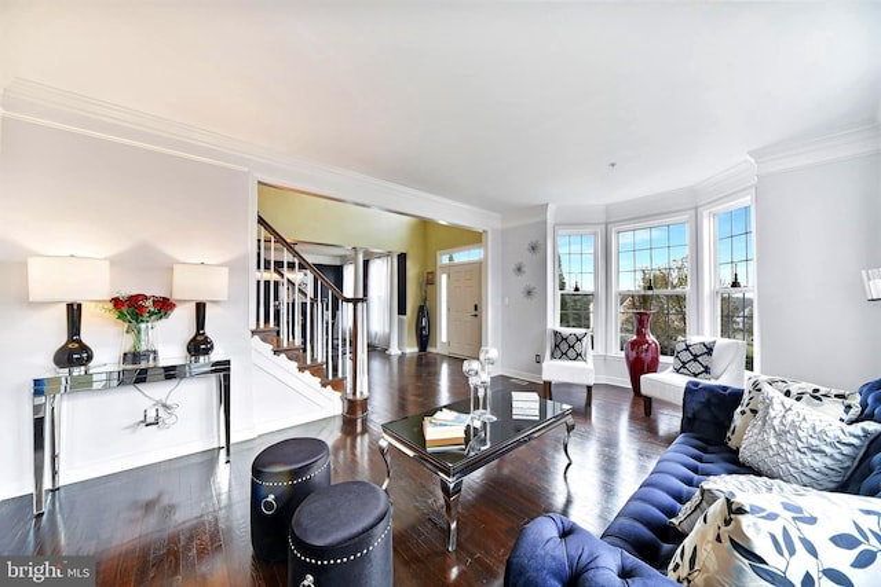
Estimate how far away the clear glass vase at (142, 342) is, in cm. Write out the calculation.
Endpoints: (141, 323), (141, 367)
Physical span ≈ 31.1 cm
Span in pixels = 367 - 323 = 44 px
Focal length ≈ 330 px
Distance = focal length · physical span / span in pixels = 330 · 31.1 / 44 = 233.2 cm
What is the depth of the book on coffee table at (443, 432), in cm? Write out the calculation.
Endpoints: (422, 425), (468, 425)
Physical span ≈ 25.1 cm
Span in pixels = 468 - 422 = 46 px
Distance = focal length · physical span / span in pixels = 330 · 25.1 / 46 = 180.1 cm
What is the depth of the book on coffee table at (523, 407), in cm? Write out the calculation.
Endpoints: (511, 405), (540, 405)
Physical span ≈ 20.0 cm
Span in pixels = 540 - 511 = 29 px
Distance = focal length · physical span / span in pixels = 330 · 20.0 / 29 = 227.6 cm
